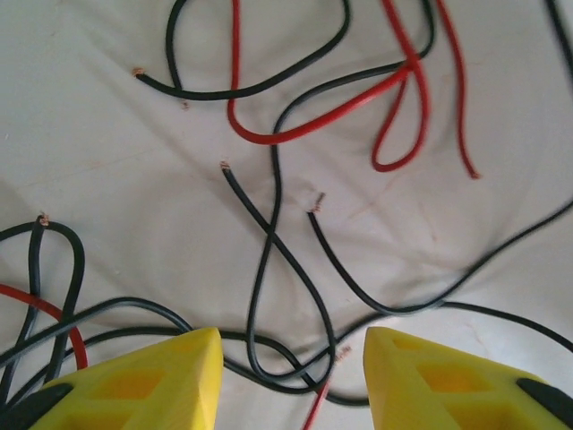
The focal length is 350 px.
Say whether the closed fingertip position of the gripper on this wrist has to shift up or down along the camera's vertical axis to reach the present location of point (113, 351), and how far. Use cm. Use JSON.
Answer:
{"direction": "down", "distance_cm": 1.9}

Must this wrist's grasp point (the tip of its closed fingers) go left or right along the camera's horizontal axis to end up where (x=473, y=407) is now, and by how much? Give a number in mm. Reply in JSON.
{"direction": "right", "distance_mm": 29}

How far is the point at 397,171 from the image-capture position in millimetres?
162

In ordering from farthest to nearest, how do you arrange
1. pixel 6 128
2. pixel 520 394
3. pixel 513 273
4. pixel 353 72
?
pixel 513 273 → pixel 353 72 → pixel 6 128 → pixel 520 394

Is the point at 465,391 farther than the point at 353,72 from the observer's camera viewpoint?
No

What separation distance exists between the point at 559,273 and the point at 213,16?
0.210 m

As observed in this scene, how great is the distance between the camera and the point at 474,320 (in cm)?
17.3

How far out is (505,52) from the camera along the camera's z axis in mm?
174

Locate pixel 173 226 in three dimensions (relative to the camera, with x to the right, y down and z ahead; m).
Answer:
(-0.046, 0.005, 0.142)

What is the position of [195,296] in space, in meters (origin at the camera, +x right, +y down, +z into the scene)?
(-0.037, 0.034, 0.144)

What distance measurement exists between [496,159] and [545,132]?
34mm

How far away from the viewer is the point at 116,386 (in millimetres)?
68

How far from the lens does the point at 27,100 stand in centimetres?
13.0

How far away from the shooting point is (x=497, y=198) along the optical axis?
0.571ft

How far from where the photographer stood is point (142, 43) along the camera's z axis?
13.8 centimetres

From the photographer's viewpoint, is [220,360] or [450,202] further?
[450,202]

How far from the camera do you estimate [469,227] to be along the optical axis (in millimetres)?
171

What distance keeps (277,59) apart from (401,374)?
0.130 m

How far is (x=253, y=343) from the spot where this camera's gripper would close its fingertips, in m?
0.057

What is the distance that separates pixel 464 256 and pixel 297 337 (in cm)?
9.0

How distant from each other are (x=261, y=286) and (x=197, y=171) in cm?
5.4

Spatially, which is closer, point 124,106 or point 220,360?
point 220,360

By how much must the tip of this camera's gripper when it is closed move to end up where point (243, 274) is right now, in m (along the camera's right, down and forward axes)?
(-0.020, -0.010, 0.055)

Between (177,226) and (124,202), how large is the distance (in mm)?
22

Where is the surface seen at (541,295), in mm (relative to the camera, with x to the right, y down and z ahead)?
(132, 42, 181)

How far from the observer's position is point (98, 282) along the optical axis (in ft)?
0.446

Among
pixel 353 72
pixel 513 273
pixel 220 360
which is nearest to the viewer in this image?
pixel 220 360
